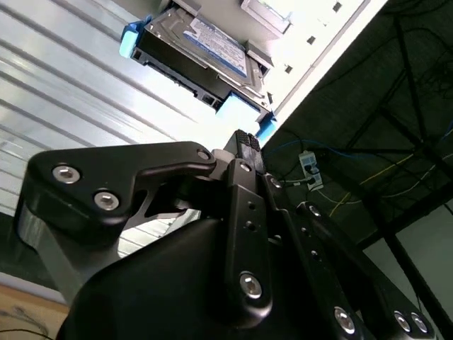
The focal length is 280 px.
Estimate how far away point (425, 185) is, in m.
1.437
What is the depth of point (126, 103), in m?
0.364
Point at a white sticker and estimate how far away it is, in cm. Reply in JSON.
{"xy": [208, 37], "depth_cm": 24.4}
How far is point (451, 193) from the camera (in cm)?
125.1
